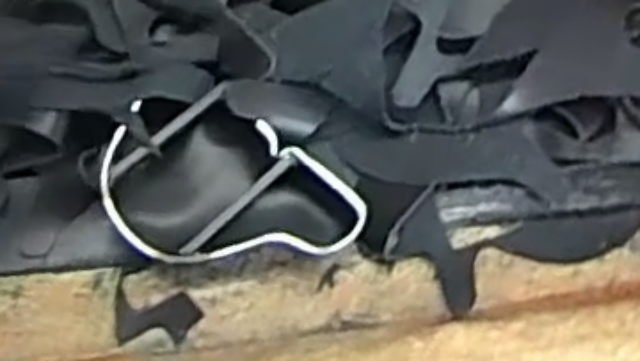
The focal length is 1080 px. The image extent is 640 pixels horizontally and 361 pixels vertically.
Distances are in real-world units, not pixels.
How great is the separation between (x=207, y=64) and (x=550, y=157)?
165 millimetres

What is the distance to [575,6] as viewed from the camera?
0.51 meters

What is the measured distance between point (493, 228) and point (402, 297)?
0.175 ft

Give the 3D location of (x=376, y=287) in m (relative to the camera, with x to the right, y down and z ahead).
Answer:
(0.026, 0.050, 0.517)

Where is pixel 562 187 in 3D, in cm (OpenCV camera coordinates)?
(11.1, 0.4, 52.0)

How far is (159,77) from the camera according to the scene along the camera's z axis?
48.4 centimetres

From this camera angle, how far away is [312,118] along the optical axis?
50.0 centimetres

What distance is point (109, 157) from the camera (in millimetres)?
477

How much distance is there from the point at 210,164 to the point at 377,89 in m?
0.09

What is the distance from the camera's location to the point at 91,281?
1.634ft

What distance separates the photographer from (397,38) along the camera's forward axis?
0.51 meters

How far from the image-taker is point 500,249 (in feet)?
1.71

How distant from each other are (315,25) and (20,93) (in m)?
0.14

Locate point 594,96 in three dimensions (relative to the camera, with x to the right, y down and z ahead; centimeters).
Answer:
(12.4, -3.8, 51.7)

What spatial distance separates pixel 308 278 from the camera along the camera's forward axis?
1.687 ft

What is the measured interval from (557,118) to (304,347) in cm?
15.8

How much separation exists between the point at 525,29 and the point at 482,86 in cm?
3.4

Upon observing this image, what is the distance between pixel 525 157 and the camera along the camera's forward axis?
0.52 meters

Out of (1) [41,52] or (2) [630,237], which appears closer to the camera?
(1) [41,52]
